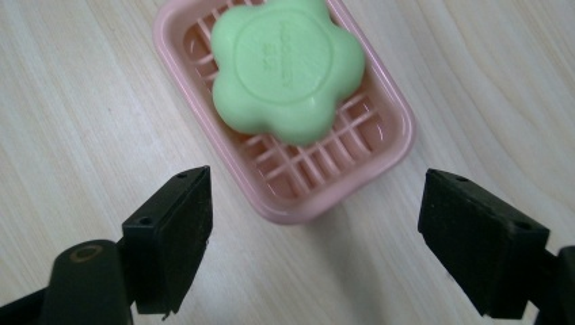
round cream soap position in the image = No round cream soap in view
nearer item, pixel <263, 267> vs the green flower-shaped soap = The green flower-shaped soap
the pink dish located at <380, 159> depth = 13 cm
